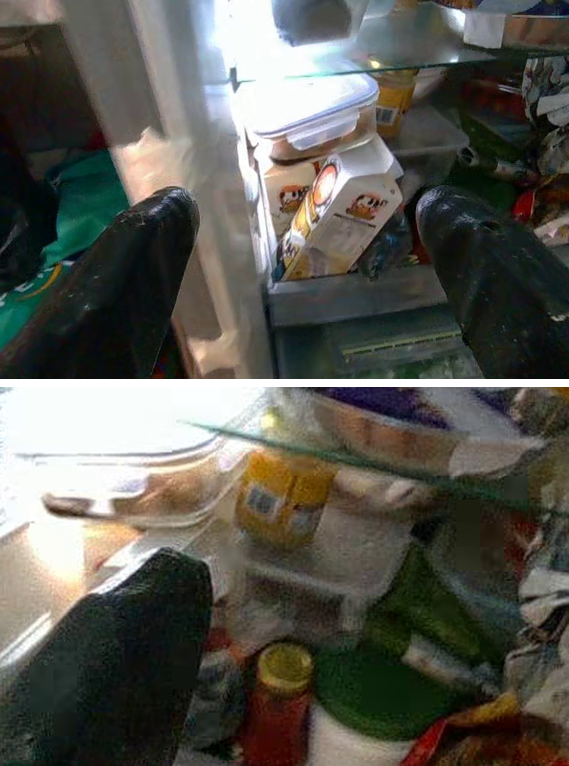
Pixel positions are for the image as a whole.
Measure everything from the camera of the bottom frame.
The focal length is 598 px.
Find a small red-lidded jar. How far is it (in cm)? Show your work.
Location: (274, 709)
Edge pixels: (247, 702), (309, 715)
Apparent size = √((309 − 247)² + (715 − 702)²) = 63 px
Physical size ≈ 4.3 cm
Distance = focal length × physical size / apparent size = 598 × 4.3 / 63 = 40.8 cm
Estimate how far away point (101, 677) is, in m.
0.063
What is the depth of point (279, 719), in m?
0.400
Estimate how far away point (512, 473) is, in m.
0.262
